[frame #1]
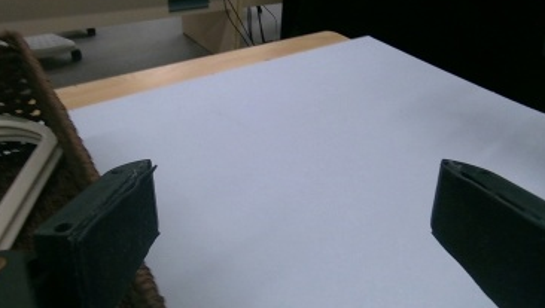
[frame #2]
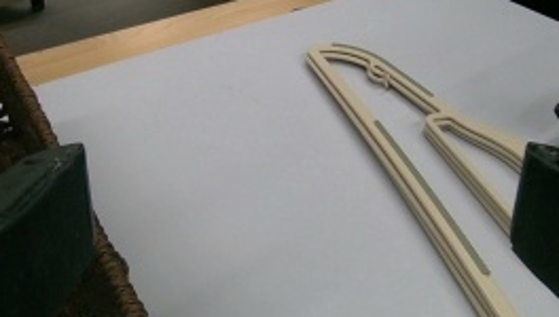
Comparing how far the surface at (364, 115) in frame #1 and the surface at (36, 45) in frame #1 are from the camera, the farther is the surface at (36, 45) in frame #1.
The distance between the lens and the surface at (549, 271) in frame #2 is 8.8 centimetres.
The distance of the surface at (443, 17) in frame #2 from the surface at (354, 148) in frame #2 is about 29.7 centimetres.
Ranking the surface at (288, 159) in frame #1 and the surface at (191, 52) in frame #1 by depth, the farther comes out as the surface at (191, 52) in frame #1.
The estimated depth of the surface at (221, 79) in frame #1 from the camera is 47.7 centimetres.
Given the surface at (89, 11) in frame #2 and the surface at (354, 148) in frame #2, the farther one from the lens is the surface at (89, 11) in frame #2.
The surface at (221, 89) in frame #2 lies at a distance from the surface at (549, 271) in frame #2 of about 36.0 centimetres.
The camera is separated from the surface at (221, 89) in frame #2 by 42.1 centimetres.
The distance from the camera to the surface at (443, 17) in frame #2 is 57.6 centimetres.
